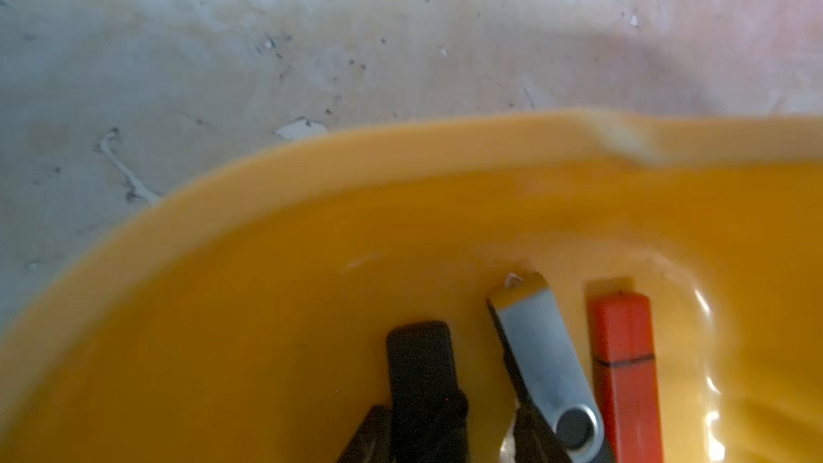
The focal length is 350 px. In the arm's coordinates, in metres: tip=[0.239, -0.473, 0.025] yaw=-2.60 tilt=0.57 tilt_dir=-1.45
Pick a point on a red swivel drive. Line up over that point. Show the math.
Red swivel drive: at (620, 313)
Going straight down, the gripper lands at: (461, 421)
Error right in the picture ≈ 0.046 m
Error up in the picture ≈ 0.025 m
Picture right, in the arm's axes = (cos(yaw), sin(yaw)) = (cos(-2.60), sin(-2.60)) = (-0.857, -0.516)
Picture up, in the arm's axes = (-sin(yaw), cos(yaw)) = (0.516, -0.857)
Move = error right × picture right + error up × picture up = 0.046 × (-0.857, -0.516) + 0.025 × (0.516, -0.857) = (-0.027, -0.045) m
New position = tip + move = (0.239, -0.473) + (-0.027, -0.045) = (0.212, -0.518) m
Length of the move = √((-0.027)² + (-0.045)²) = 0.052 m
Lined up already (within 0.02 m)? 0.052 ≥ 0.02, so no
